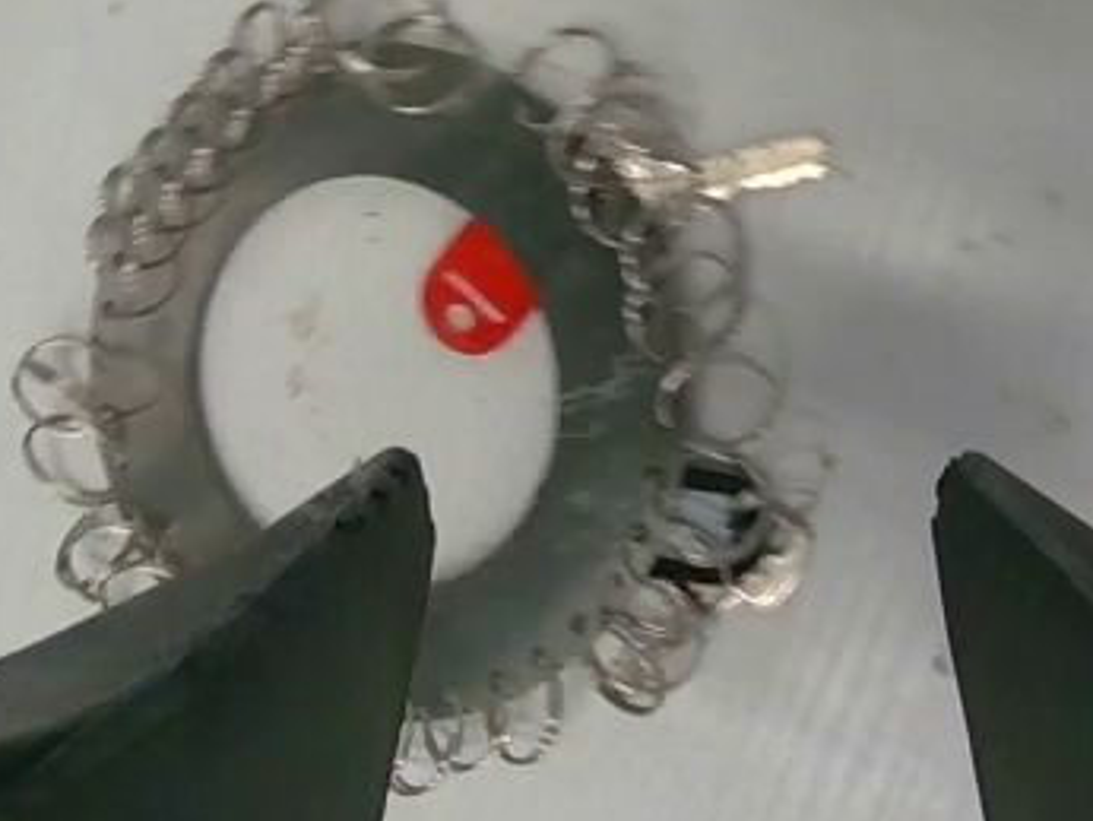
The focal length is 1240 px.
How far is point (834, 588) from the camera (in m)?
0.23
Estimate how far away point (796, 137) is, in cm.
23.0
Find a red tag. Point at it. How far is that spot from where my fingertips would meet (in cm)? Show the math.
Where the fingertips would meet: at (683, 481), depth ≈ 14.9 cm
Red tag: at (476, 286), depth ≈ 24.8 cm
Ahead = object depth − fingertip depth = 24.8 − 14.9 = 9.9 cm
Right of the fingertips ≈ -4.3 cm
Down from the fingertips ≈ -2.7 cm
Straight-line distance = √(ahead² + right² + down²) = √(9.9² + (-4.3)² + (-2.7)²) = 11.1 cm
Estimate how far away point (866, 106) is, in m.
0.23
